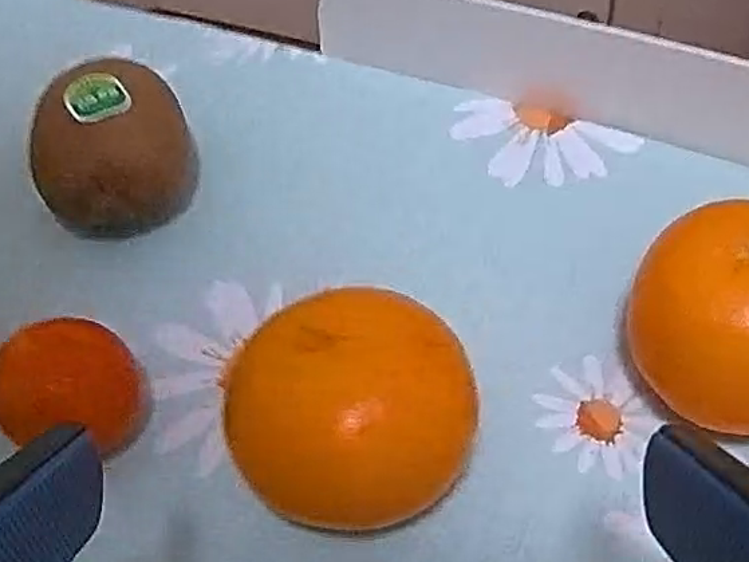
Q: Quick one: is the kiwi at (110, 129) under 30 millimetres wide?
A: No.
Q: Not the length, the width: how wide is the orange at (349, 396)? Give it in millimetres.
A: It measures about 57 millimetres.
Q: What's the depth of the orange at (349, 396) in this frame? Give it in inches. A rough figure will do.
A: Depth: 8 inches.
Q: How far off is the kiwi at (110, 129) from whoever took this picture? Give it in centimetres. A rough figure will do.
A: Somewhere near 28 centimetres.
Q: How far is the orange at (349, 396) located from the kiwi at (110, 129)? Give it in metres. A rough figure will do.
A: 0.12 metres
